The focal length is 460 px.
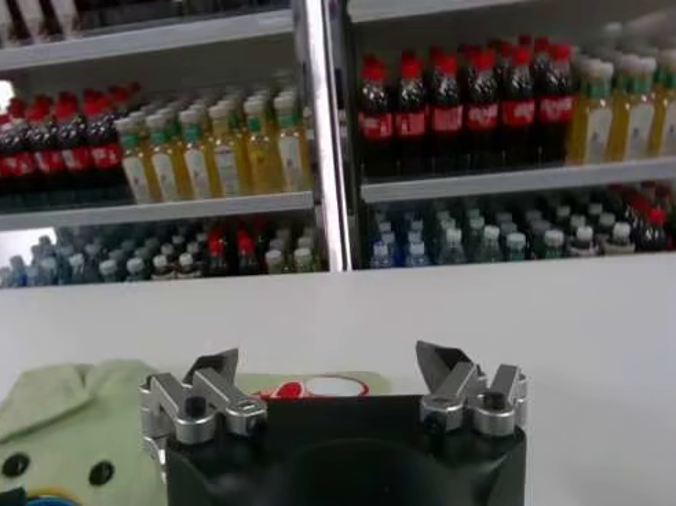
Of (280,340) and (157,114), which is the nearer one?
(280,340)

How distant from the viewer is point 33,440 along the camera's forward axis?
10.16 inches

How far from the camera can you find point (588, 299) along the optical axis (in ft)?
1.31

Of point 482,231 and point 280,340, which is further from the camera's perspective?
point 482,231

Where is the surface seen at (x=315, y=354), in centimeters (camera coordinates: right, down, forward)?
(-1.8, 8.1, 36.6)

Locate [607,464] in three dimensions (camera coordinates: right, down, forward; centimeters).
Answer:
(14.9, 11.7, 25.5)

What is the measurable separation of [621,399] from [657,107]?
32.83 inches

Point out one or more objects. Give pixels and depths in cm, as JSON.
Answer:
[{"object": "shirt", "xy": [53, 428], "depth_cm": 26.6}]

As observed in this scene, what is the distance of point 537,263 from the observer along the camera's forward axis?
1.528ft

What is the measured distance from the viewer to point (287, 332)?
39.8cm

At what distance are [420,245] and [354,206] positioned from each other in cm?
18.6

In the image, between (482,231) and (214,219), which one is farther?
(214,219)

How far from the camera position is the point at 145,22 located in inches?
36.74

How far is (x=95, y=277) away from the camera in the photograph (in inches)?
44.64

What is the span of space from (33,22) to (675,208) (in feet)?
4.67

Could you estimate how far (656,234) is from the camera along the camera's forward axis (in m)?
0.98

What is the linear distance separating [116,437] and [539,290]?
0.36 m

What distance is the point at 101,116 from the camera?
993 millimetres
